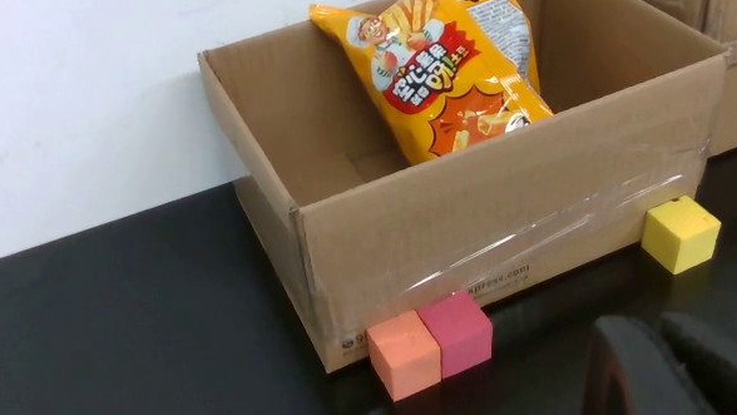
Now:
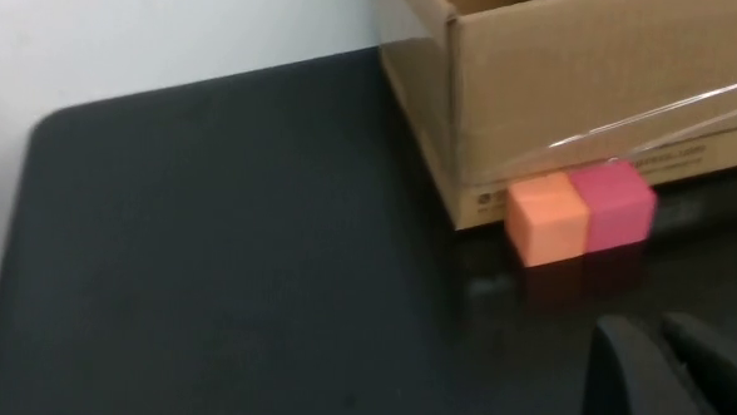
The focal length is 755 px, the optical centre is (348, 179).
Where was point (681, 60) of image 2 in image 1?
[493, 209]
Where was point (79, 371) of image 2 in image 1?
out of view
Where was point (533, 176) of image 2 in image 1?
[386, 319]
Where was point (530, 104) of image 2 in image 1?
[374, 265]
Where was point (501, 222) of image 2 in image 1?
[367, 358]
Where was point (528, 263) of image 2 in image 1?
[395, 398]
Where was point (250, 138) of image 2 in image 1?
[118, 302]
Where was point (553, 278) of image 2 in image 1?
[416, 413]
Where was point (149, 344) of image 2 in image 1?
out of view
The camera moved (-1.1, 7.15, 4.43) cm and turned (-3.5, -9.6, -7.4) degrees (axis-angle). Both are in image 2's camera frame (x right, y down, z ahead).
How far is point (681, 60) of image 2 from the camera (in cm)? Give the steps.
Match in image 1: (493, 209)
Lens distortion: small
Without the rotation = (493, 209) rotated by (3.5, 9.6, 7.4) degrees = (627, 191)
Disparity in y = 191 - 60 = 131 px
Pixels from centre = 191 - 179 = 12 px
Depth = (focal length × move down - pixels from centre × move ahead) / disparity = (755 × 7.15 - 12 × 4.43) / 131 = (5398.25 - 53.16) / 131 = 5345.09 / 131 = 40.8 cm
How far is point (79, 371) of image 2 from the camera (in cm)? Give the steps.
Match in image 1: out of view, so can't triangulate
Estimated depth ≈ 41.7 cm
